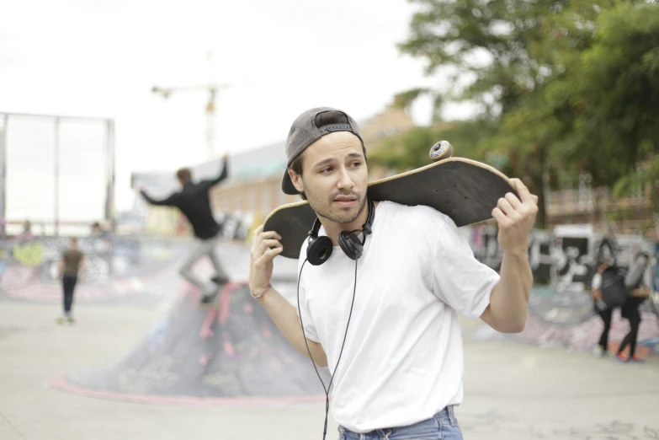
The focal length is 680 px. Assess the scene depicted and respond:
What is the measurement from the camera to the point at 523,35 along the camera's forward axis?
22219 millimetres

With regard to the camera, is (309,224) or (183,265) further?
(183,265)

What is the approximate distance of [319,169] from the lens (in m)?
2.05

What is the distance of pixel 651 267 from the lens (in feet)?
39.0

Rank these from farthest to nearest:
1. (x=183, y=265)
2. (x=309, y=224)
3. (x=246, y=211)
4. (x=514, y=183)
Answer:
1. (x=246, y=211)
2. (x=183, y=265)
3. (x=309, y=224)
4. (x=514, y=183)

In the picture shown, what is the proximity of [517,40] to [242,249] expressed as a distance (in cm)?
1320

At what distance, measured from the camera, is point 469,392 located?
27.1ft

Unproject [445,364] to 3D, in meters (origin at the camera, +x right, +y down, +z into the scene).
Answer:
(0.34, 0.42, 2.00)

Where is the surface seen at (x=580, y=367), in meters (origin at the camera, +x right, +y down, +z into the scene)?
(3.69, 2.17, 10.05)

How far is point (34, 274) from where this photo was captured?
2369cm

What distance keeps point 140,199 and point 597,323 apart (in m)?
8.58

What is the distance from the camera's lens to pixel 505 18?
72.4 ft

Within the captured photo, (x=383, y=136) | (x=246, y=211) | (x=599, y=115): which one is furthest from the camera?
(x=246, y=211)

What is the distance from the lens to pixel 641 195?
12.1m

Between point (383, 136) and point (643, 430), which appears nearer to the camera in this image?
point (643, 430)

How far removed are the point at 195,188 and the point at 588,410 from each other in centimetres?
521

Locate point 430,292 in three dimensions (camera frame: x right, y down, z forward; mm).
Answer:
(299, 213, 2023)

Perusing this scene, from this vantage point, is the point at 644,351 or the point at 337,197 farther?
the point at 644,351

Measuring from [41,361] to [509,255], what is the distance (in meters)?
10.1

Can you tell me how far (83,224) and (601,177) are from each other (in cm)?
2058

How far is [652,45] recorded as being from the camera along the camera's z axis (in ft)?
30.1

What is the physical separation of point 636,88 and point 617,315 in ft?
15.4

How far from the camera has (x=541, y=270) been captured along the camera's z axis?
50.6 ft
